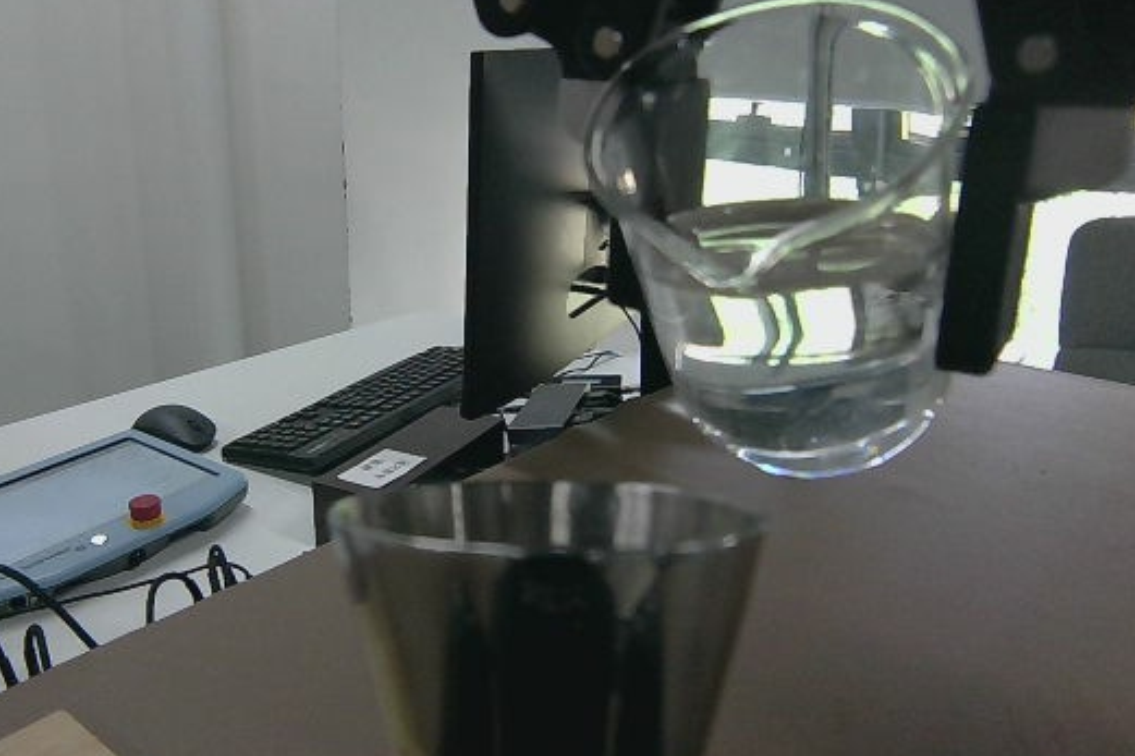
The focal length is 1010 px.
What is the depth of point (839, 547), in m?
0.721
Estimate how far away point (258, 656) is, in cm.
60.4
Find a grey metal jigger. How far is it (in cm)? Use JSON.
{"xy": [554, 622], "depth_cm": 12.1}
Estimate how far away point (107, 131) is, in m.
2.657
